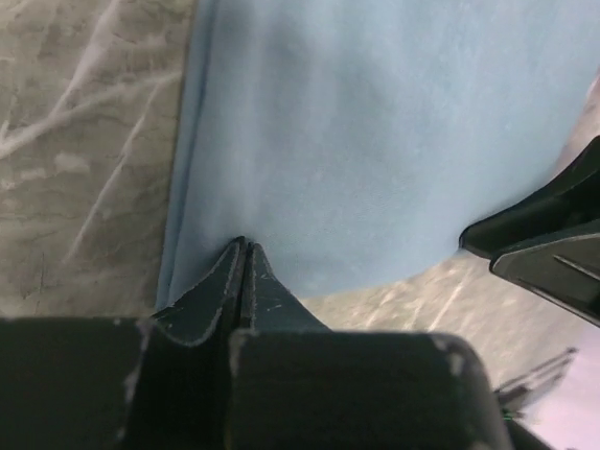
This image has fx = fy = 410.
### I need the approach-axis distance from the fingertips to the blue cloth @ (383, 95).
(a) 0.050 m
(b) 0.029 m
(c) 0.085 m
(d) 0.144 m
a

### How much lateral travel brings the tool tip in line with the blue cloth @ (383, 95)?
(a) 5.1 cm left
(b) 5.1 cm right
b

